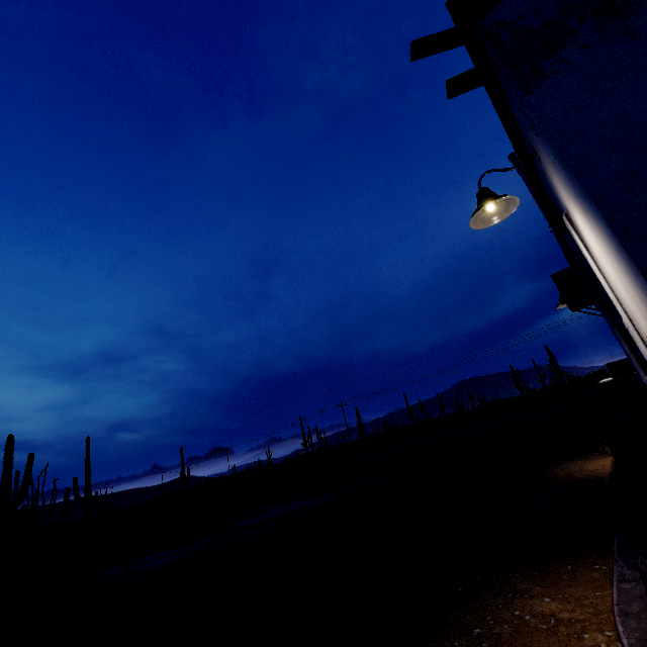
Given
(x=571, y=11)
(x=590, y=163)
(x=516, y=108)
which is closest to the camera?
(x=590, y=163)

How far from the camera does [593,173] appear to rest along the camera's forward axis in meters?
1.67

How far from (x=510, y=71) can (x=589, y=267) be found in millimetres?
3090

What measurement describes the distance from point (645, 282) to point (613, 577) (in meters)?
2.98

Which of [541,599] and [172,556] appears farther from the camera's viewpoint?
[172,556]

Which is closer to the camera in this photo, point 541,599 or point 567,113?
point 567,113

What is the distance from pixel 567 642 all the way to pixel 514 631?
0.40 meters

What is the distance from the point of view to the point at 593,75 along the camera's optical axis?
1711mm

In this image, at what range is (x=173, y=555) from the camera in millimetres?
11727

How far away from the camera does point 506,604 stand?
3.03m

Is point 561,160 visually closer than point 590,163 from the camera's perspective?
No

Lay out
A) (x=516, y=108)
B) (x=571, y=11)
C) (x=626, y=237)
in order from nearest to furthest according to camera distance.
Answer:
1. (x=626, y=237)
2. (x=571, y=11)
3. (x=516, y=108)

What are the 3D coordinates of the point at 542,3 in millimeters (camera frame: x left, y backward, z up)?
(-1294, -1913, 1892)

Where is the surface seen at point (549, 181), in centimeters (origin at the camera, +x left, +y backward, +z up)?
(-217, -310, 136)

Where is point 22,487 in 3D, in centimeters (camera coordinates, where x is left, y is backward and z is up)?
(1809, -1945, -988)

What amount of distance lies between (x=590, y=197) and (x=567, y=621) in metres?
3.21

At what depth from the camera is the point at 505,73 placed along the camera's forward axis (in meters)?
2.09

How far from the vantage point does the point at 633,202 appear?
1557 mm

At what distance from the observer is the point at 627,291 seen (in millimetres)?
2230

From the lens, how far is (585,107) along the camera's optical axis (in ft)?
5.65

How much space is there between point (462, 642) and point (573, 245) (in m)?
4.82

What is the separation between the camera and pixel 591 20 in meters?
1.74

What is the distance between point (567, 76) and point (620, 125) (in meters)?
0.44
